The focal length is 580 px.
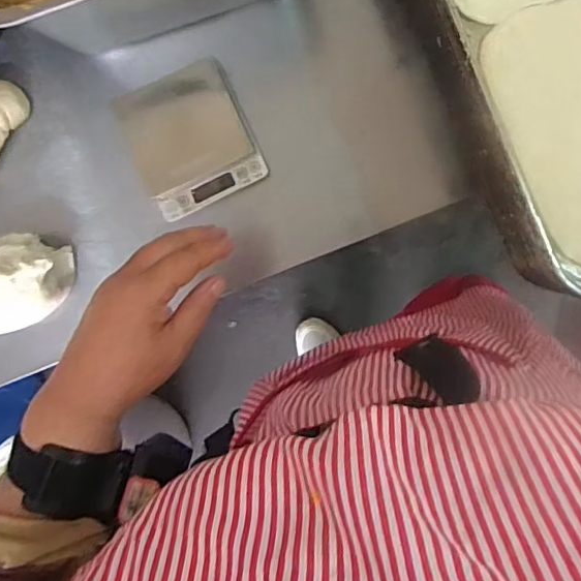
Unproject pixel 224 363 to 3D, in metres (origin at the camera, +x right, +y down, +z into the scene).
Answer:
(-0.138, 0.136, 1.319)

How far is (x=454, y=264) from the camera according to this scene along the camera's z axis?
4.064ft

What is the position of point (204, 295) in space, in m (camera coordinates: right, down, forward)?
(-0.057, -0.003, 0.400)

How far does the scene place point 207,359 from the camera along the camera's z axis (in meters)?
1.307

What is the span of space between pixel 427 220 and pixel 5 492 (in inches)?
40.57

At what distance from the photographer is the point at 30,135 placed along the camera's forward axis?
558mm

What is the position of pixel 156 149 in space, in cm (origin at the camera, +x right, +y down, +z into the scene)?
(-12.2, -13.7, 52.5)

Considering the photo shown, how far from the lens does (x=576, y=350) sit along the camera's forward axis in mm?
1221

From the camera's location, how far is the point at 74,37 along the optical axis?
52.2cm

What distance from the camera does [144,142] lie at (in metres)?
0.524

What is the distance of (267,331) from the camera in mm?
1319

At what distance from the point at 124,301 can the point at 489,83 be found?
28.8cm

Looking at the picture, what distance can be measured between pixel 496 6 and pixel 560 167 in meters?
0.126

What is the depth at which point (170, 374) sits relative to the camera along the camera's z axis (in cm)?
38.7

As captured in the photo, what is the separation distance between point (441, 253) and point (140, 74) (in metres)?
0.845

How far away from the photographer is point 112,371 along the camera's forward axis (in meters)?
0.362
